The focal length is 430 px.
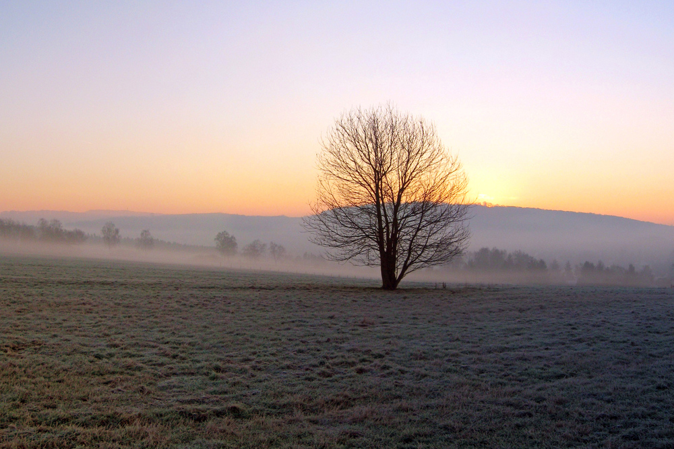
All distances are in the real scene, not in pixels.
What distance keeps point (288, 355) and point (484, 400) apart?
5.11m

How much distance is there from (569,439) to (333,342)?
7339mm

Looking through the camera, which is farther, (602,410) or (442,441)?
(602,410)

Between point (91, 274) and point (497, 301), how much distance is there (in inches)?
1140

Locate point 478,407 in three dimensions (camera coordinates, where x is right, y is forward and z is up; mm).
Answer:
(2407, 7273, -3119)

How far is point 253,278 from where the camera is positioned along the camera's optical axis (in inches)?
1511

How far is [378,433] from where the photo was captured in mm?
6238

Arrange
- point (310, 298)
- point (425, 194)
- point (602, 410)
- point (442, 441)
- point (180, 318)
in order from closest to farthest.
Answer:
1. point (442, 441)
2. point (602, 410)
3. point (180, 318)
4. point (310, 298)
5. point (425, 194)

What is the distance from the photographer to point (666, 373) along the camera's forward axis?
906 centimetres

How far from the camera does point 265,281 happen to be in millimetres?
33969

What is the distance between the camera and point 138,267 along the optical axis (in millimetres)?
50094

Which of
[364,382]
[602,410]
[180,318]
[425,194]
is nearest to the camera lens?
[602,410]

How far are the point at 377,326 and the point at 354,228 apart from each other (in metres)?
13.5

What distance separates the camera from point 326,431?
6.25 metres

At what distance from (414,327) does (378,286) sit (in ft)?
61.9

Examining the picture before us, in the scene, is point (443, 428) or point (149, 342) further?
point (149, 342)

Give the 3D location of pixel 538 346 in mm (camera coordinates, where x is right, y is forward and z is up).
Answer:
(5654, 11992, -3419)

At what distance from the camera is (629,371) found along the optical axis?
9.26 metres

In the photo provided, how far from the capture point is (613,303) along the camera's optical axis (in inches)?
832

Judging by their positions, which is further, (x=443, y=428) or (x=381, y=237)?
(x=381, y=237)

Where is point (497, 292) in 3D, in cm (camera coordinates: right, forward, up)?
(1030, 2745, -440)

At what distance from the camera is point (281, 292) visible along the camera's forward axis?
25188 mm

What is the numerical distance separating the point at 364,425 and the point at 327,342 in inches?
233
